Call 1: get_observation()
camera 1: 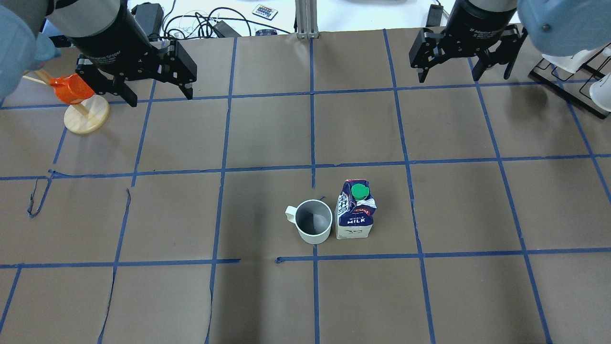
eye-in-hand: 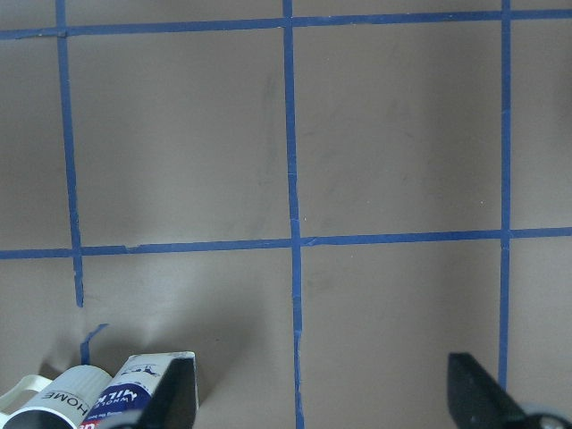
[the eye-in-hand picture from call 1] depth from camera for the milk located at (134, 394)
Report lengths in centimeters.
38.3 cm
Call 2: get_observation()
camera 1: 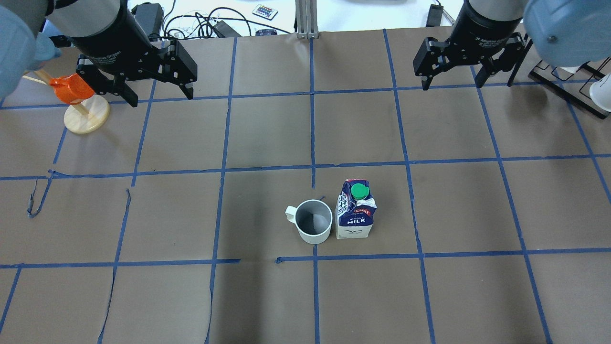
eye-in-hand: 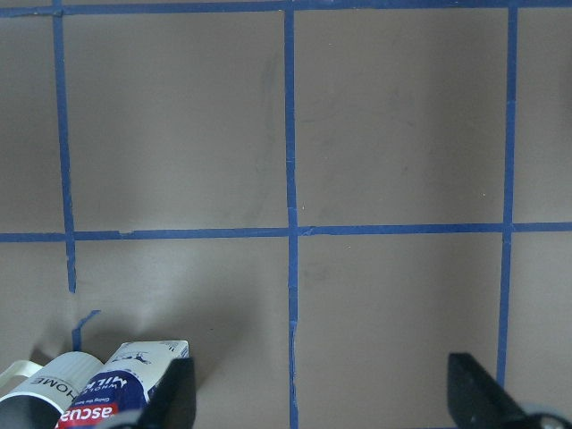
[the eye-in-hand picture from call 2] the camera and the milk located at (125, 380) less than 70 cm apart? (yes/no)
yes
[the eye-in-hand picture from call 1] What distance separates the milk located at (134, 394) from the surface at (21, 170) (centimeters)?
27.2 cm
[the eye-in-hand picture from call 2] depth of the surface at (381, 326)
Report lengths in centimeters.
46.8 cm
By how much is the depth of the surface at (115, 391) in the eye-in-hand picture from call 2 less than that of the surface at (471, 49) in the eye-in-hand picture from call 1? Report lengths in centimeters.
9.0 cm
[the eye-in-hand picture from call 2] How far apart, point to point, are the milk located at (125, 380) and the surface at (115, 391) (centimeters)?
1.9 cm
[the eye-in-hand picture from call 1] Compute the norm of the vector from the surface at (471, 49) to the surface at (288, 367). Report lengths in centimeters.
40.8 cm
